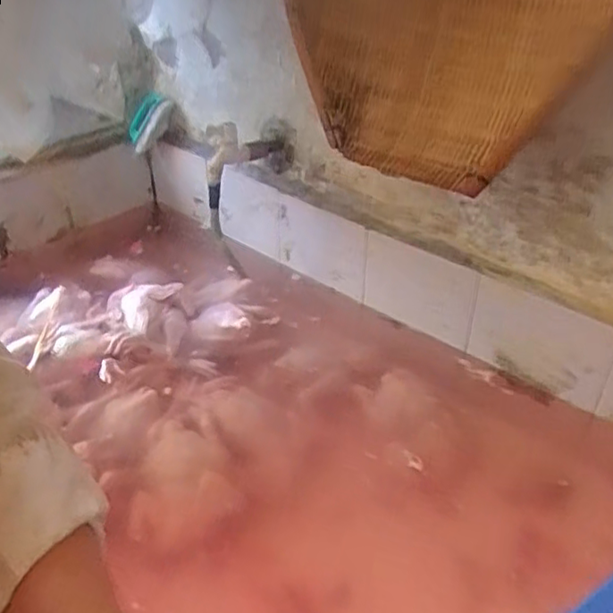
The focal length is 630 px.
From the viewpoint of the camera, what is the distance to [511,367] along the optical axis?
3.127ft

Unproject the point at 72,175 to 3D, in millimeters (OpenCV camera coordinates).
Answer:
(-449, -251, 1213)

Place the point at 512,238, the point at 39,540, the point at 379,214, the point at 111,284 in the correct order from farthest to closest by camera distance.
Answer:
1. the point at 111,284
2. the point at 379,214
3. the point at 512,238
4. the point at 39,540

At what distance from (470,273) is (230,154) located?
16.40 inches

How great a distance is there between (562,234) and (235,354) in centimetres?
50.1

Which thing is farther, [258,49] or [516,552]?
[258,49]

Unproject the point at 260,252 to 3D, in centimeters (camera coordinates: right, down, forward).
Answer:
(-8.9, -10.4, 121.8)

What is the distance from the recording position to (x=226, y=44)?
3.319 ft

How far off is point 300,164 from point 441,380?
1.376 ft

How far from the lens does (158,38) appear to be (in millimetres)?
1141

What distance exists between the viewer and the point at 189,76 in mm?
1126

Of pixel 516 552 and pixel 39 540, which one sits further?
pixel 516 552

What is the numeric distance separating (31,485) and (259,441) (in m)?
0.550

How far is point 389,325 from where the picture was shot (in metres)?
1.058

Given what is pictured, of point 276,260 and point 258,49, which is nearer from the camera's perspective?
point 258,49

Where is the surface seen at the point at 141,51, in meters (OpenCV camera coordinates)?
(-0.311, -0.481, 1.190)

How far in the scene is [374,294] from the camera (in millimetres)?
1059

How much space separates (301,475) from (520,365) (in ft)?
1.212

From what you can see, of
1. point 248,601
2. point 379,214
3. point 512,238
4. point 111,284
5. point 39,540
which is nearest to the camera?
point 39,540

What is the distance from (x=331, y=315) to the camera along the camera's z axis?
110.3 centimetres

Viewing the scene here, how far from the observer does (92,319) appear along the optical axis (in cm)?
102.9

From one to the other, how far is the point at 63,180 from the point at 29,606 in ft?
3.461

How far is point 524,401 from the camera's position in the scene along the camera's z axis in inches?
36.45
